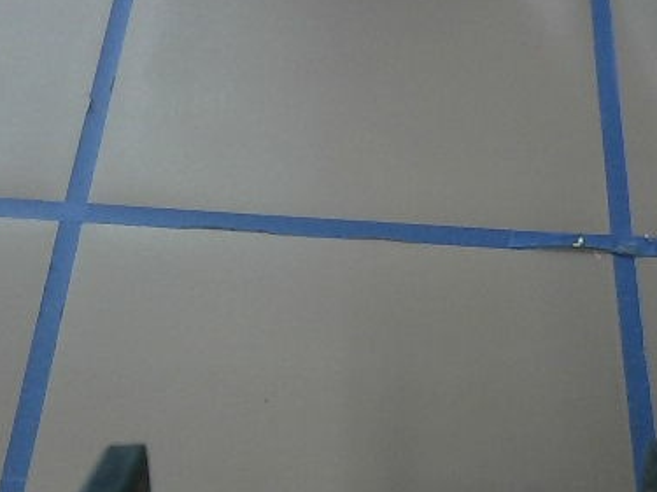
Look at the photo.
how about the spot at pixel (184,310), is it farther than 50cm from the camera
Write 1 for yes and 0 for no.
0
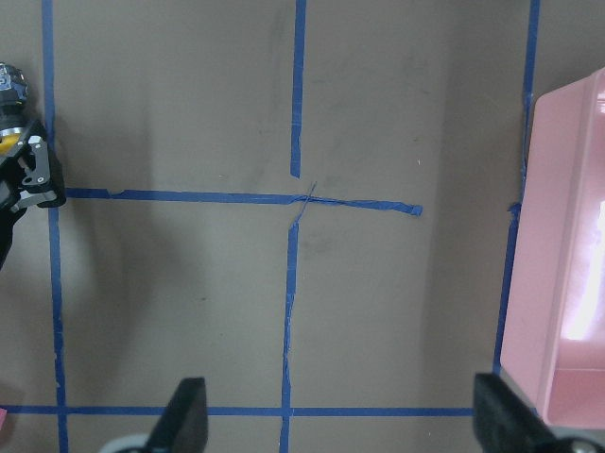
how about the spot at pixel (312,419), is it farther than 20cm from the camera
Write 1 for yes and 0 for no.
1
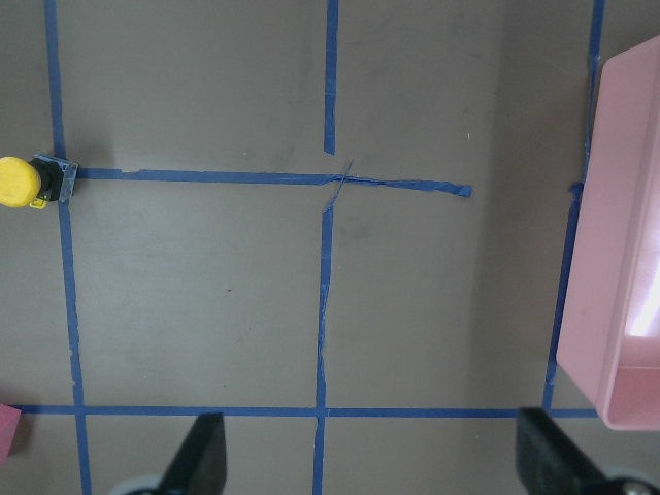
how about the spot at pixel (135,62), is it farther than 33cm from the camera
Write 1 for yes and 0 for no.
1
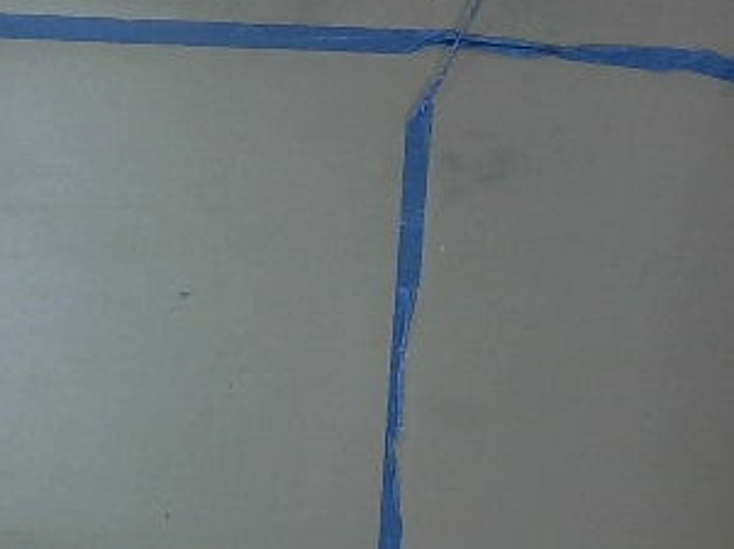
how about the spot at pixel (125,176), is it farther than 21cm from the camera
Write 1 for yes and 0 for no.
1
